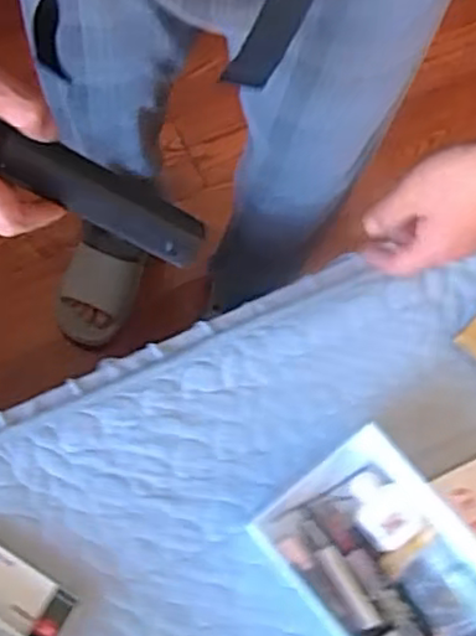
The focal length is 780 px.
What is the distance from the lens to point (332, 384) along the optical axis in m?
0.781

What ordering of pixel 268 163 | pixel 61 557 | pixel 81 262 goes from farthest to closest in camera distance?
pixel 81 262, pixel 268 163, pixel 61 557

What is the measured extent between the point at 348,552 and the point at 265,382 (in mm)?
173

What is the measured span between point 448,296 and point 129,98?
1.225 ft

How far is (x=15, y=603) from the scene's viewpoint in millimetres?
689

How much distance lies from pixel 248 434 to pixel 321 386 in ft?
0.279

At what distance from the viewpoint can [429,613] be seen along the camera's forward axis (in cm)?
72.6

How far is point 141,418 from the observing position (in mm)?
755

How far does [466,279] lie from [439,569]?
0.278 metres

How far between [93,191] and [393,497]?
0.433m

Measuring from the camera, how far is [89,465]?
0.740m

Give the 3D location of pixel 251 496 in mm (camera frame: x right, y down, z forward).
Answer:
(10, 171, 759)

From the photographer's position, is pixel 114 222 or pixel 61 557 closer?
pixel 114 222

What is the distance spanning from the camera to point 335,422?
774 millimetres

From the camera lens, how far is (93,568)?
28.42 inches

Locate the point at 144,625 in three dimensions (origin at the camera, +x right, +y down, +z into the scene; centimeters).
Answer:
(-8.8, 28.5, 71.9)

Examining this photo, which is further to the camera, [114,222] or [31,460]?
[31,460]

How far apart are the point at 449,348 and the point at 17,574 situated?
46.6 centimetres

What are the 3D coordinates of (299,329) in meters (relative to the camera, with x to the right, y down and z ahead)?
(0.057, 0.011, 0.789)

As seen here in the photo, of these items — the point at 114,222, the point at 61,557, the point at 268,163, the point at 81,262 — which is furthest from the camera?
the point at 81,262

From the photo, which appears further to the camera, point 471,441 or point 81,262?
point 81,262

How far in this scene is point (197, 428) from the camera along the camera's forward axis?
765 millimetres

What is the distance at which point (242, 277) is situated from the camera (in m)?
1.232
